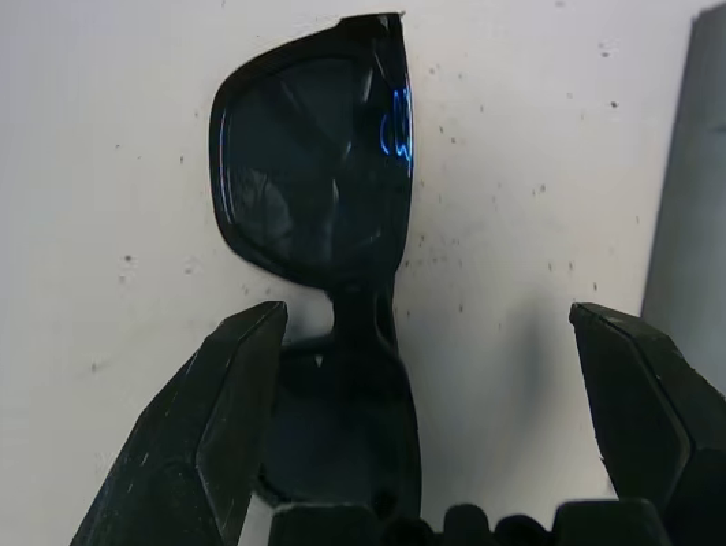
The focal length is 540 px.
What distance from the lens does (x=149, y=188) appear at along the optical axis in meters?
0.141

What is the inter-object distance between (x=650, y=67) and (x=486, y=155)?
55 millimetres

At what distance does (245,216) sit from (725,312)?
132 mm

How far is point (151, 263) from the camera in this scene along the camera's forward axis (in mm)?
145

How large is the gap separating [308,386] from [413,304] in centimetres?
3.9

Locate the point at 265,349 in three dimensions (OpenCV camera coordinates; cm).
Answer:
(-2.0, 1.6, 10.9)

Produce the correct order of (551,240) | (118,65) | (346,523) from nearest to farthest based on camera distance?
(346,523) → (118,65) → (551,240)

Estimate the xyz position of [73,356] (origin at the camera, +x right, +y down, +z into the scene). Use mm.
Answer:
(-80, 23, 148)

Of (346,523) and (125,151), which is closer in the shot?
(346,523)

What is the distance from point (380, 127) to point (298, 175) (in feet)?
0.079

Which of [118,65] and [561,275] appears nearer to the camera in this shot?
[118,65]

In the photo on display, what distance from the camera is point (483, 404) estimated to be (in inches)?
6.65

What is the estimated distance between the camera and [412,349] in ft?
0.529

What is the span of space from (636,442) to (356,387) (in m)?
0.074

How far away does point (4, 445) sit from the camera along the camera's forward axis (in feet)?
0.497

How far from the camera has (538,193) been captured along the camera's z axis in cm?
15.5

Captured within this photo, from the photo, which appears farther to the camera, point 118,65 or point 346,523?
point 118,65

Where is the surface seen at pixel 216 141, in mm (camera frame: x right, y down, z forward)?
(-36, -33, 134)

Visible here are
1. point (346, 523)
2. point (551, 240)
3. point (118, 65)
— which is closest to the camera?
point (346, 523)

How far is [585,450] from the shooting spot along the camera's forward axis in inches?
7.02

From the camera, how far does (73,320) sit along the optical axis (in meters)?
0.146

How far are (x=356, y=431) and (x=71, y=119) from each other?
11.0 cm

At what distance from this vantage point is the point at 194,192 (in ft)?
0.467
